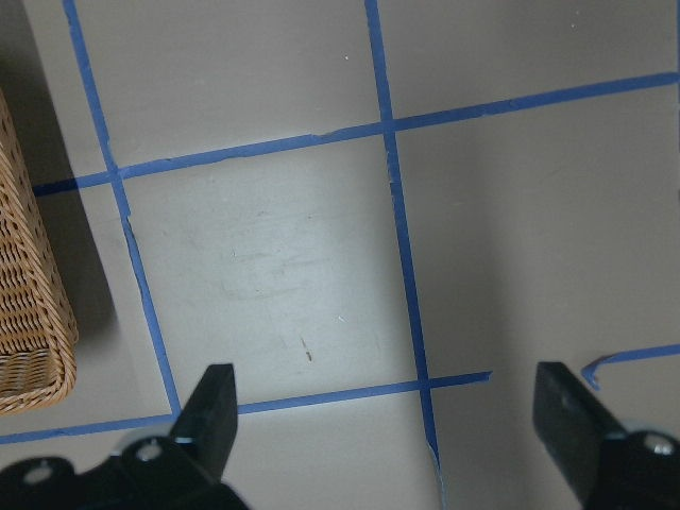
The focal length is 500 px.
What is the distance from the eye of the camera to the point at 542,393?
0.454ft

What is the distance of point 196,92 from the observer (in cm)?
41.0

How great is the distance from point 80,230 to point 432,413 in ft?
1.192

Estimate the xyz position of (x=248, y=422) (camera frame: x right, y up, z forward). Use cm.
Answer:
(-9.7, -16.3, 48.0)

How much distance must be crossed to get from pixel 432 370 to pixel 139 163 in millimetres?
319

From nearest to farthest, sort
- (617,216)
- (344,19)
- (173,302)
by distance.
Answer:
(344,19)
(617,216)
(173,302)

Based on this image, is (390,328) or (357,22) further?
(390,328)

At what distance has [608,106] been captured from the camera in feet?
1.319

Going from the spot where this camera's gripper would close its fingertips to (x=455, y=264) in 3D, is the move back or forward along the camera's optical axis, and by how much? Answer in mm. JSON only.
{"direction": "forward", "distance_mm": 278}

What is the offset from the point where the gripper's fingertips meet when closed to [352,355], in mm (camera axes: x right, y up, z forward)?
(-8, -56, 301)

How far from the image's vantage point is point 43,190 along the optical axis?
0.433m

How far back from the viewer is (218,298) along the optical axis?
0.451 m

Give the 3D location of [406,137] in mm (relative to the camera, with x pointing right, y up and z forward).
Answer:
(48, 96, 413)

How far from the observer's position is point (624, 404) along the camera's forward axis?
46.3cm

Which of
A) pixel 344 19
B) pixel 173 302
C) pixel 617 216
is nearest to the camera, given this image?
pixel 344 19

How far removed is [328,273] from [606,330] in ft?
0.835

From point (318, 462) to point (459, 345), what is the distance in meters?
0.182

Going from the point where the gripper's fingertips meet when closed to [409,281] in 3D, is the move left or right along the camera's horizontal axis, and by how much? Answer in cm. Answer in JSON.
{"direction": "right", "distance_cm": 4.3}

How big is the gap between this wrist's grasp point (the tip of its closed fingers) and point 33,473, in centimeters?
9.8

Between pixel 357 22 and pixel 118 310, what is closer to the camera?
pixel 357 22

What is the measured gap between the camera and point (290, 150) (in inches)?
16.49

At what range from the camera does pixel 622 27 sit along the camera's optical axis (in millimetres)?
388

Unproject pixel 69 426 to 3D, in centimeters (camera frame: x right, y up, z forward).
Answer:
(-27.4, -17.1, 48.7)

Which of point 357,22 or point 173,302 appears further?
point 173,302

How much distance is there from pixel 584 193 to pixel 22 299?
494mm

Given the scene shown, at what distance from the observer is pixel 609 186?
16.41 inches

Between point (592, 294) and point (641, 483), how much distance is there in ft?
1.279
